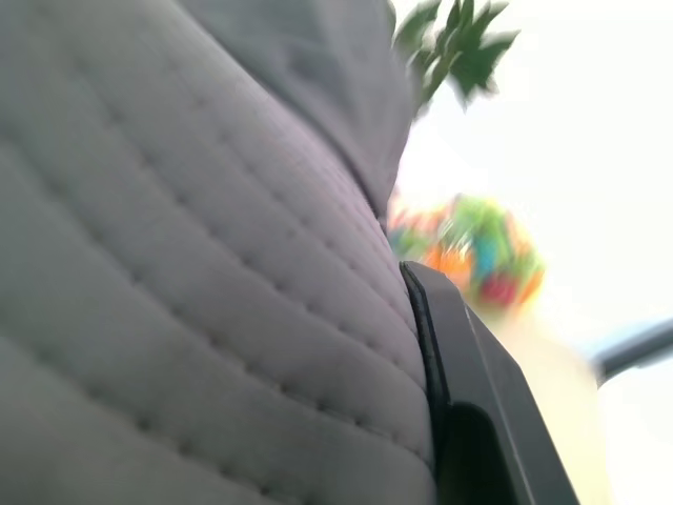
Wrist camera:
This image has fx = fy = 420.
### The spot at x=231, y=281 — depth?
From the lens, the spot at x=231, y=281 is about 58 millimeters away.

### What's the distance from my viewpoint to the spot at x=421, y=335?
The image puts the spot at x=421, y=335 at a depth of 69 millimeters.

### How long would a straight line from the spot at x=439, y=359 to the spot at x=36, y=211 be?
The spot at x=36, y=211 lies at a distance from the spot at x=439, y=359 of about 58 millimeters.

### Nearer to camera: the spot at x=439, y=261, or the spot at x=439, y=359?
Between the spot at x=439, y=359 and the spot at x=439, y=261, the nearer to the camera turns out to be the spot at x=439, y=359.

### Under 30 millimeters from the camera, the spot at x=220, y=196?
No

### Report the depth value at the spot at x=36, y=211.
The depth of the spot at x=36, y=211 is 48 millimeters.

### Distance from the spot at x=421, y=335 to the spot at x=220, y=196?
Measured in 3D, the distance from the spot at x=220, y=196 to the spot at x=421, y=335 is 39 millimeters.

